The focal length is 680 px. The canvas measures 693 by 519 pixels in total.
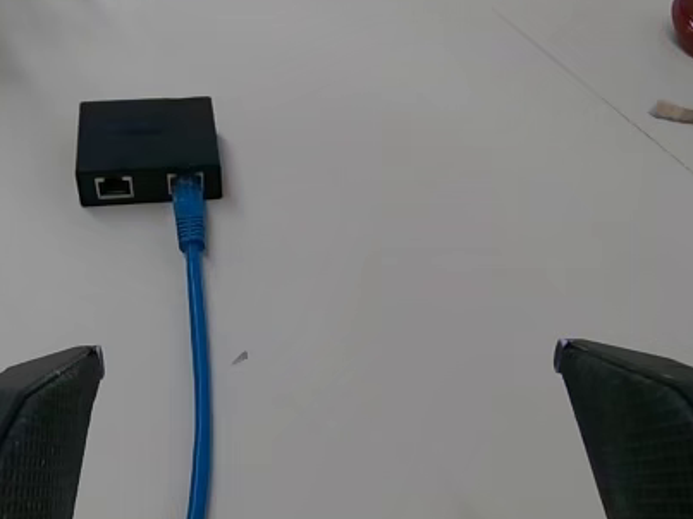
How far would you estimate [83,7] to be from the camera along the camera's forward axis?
1.128ft

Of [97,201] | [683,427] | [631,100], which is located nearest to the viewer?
[683,427]

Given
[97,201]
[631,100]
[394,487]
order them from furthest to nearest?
[631,100]
[97,201]
[394,487]

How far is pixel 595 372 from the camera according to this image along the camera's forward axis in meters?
0.097

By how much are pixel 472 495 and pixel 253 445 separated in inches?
2.44

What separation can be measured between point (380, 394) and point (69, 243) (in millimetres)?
123

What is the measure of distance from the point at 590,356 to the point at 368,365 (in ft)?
0.405

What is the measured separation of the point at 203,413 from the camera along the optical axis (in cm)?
19.0

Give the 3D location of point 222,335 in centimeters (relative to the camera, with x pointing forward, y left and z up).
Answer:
(21.6, 4.0, -2.5)

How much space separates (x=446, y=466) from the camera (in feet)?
0.636

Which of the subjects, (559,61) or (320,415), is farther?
(559,61)

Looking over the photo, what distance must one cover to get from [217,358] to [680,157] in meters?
0.243

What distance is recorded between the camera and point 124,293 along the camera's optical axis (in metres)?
0.223

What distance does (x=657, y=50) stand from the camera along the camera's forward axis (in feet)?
1.321

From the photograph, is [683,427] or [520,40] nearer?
[683,427]

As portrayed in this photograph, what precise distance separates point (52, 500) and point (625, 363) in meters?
0.074

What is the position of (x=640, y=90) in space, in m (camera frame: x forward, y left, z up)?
(0.373, -0.149, 0.086)

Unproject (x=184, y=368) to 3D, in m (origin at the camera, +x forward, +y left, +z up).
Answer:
(0.205, 0.050, -0.034)

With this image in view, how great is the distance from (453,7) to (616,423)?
1.177ft

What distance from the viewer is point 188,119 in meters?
0.267

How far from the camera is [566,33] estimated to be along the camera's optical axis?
405mm

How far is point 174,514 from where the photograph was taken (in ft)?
0.560
